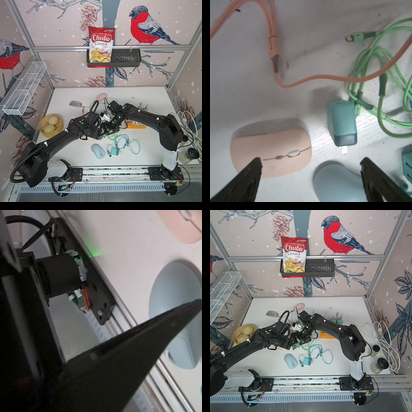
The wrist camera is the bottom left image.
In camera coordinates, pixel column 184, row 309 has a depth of 9.5 cm.
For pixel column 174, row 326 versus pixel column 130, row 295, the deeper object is pixel column 130, row 295.
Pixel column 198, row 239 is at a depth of 15.6 cm.
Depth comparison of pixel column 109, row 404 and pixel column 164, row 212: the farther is pixel column 164, row 212.
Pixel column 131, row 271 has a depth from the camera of 27.3 cm.
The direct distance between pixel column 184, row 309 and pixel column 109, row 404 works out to 4.8 cm.
